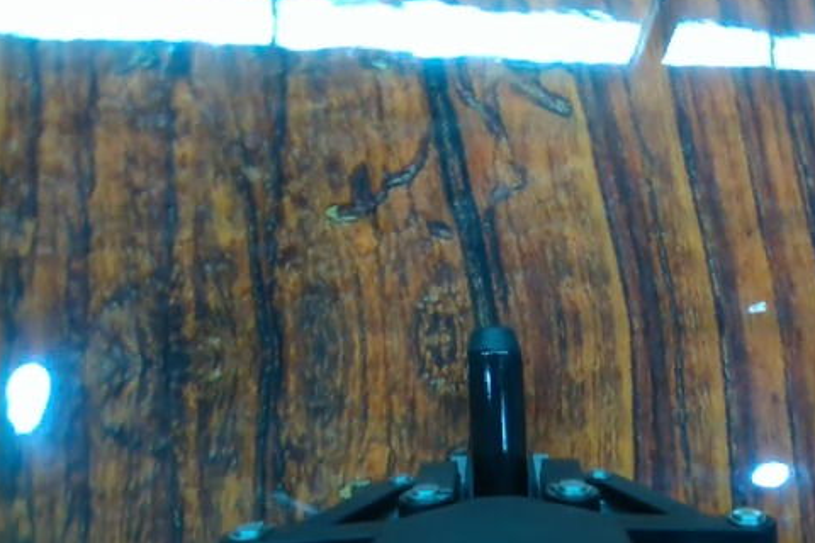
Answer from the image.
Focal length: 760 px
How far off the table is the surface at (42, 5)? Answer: ~0 millimeters
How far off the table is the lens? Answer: ~295 millimeters
